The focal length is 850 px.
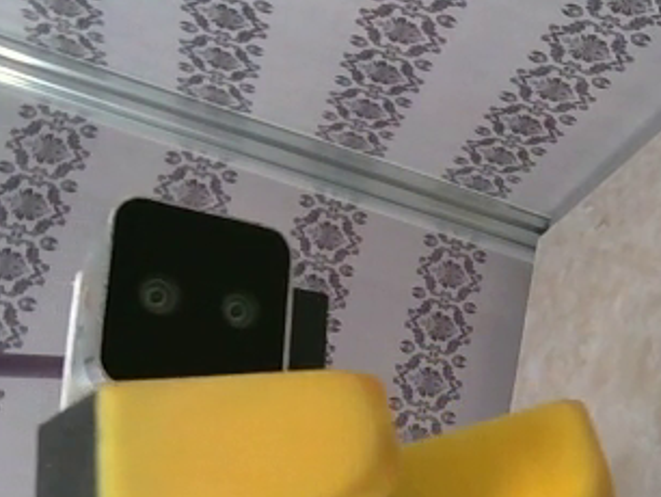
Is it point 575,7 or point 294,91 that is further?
point 294,91

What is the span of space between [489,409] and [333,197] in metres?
0.266

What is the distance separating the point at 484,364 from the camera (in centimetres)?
84.6

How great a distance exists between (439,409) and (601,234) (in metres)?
0.250

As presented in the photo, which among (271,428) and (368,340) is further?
(368,340)

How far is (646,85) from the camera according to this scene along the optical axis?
667mm

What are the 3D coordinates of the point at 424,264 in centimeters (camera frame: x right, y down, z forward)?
(9.8, 1.7, 88.1)

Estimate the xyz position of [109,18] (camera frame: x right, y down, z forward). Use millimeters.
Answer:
(-184, -192, 779)

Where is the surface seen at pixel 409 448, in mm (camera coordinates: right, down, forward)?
(14, 37, 154)

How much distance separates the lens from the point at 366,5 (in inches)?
26.70

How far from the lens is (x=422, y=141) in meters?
0.824

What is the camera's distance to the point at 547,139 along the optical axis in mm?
769

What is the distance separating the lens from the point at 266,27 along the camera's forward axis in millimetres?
735

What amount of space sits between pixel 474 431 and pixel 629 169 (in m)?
0.587

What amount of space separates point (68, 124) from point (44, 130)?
0.022 meters

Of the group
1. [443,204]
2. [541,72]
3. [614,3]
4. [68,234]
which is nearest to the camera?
[614,3]

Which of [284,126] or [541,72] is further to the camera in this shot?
[284,126]

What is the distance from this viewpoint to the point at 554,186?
2.737ft

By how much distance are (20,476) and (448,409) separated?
15.42 inches

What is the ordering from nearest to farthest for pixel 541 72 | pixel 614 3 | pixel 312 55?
pixel 614 3, pixel 541 72, pixel 312 55

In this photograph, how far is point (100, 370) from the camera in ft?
0.586

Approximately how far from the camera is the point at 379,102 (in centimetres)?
79.0

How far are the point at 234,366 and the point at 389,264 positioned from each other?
2.253 feet
